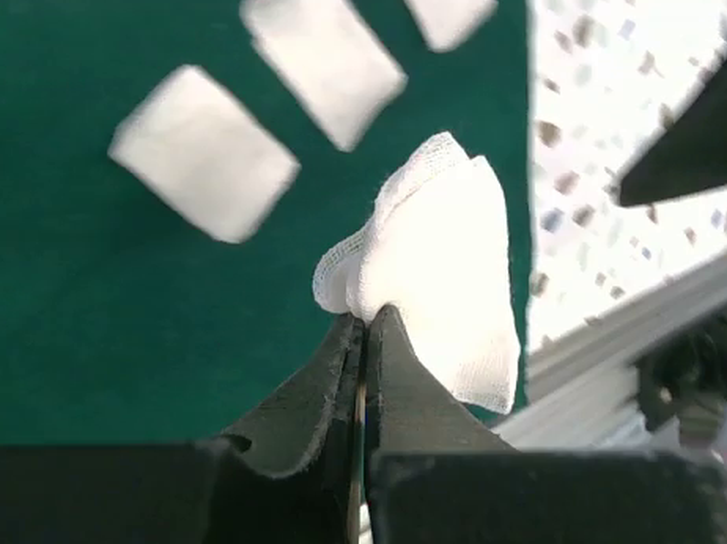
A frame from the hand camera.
**Could you tell me whether the white gauze square at (192, 142) would fit into a gap 50mm wide? (yes/no)**
no

**I'd like the distance from the camera to the green cloth. In mm, please. Roughly is fine. Just the number.**
231

**What's the depth to the white gauze square at (192, 142)? In mm, please. Roughly is fine. Just the number.**
243

